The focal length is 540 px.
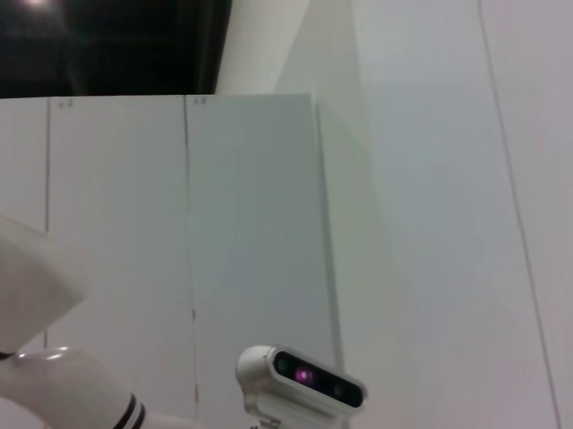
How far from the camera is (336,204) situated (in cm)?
141.5

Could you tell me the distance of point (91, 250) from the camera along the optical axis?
1.401 m

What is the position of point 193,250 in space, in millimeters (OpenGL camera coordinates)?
(-261, -90, -1432)

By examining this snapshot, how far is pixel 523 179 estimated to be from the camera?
68.2 cm

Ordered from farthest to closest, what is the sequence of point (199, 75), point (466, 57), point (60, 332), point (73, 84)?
point (73, 84)
point (199, 75)
point (60, 332)
point (466, 57)

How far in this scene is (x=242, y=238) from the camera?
1455 mm

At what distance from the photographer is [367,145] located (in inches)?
47.21

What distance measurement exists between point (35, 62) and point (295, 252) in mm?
3193

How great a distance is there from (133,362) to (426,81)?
3.172ft

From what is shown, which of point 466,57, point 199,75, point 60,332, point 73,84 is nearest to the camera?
point 466,57

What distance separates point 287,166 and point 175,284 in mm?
442

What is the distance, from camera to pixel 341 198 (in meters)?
1.374

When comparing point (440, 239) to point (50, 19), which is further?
point (50, 19)

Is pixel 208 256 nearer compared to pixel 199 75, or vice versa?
pixel 208 256

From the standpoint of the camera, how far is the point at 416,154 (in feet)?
3.016

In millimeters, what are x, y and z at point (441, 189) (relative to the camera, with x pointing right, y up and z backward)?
(235, 44, -855)

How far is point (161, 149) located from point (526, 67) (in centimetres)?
104.0

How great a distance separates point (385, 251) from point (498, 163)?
368 mm

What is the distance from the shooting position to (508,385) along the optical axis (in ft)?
2.396

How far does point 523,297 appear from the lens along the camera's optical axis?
693mm

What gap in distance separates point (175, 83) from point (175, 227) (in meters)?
2.809

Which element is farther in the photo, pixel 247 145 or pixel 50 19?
pixel 50 19

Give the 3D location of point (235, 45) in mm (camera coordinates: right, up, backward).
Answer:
(-290, 866, -2741)
